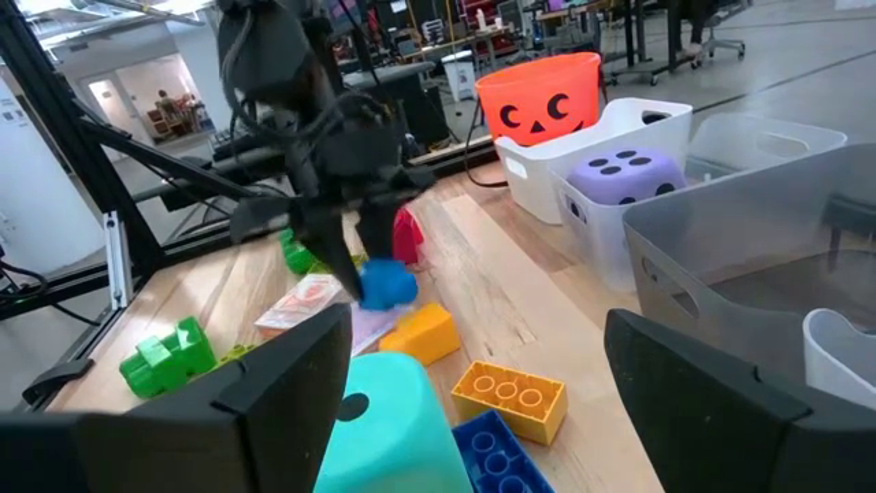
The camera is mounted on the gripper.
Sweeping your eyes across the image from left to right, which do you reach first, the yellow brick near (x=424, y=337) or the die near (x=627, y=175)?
the yellow brick

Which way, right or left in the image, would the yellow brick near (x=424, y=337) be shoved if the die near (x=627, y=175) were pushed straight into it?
left

